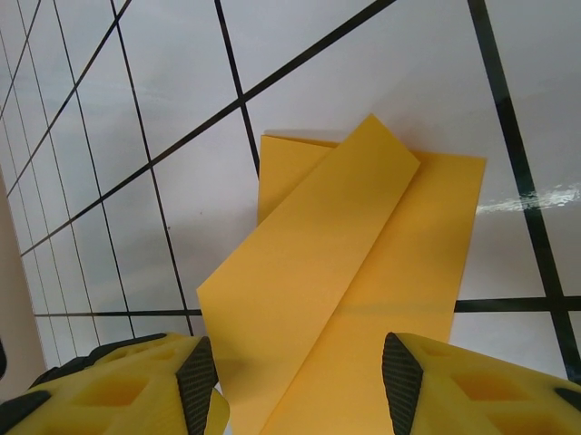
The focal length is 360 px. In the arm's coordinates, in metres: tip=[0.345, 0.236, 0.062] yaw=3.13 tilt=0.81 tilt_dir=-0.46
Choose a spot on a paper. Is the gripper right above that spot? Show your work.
Paper: at (269, 301)
Where the gripper would land: (392, 301)
Gap right in the image ≈ -0.043 m
Gap up in the image ≈ -0.004 m
Image right, in the arm's axes = (cos(yaw), sin(yaw)) = (cos(3.13), sin(3.13)) = (-1.000, 0.012)
Image up, in the arm's axes = (-sin(yaw), cos(yaw)) = (-0.012, -1.000)
Move = gap right · image right + gap up · image up = -0.043 · (-1.000, 0.012) + (-0.004) · (-0.012, -1.000) = (0.043, 0.003) m
New position = tip + move = (0.345, 0.236) + (0.043, 0.003) = (0.388, 0.239) m
Distance to move = √(0.043² + 0.003²) = 0.043 m
Lined up (within 0.02 m)? 0.043 ≥ 0.02, so no
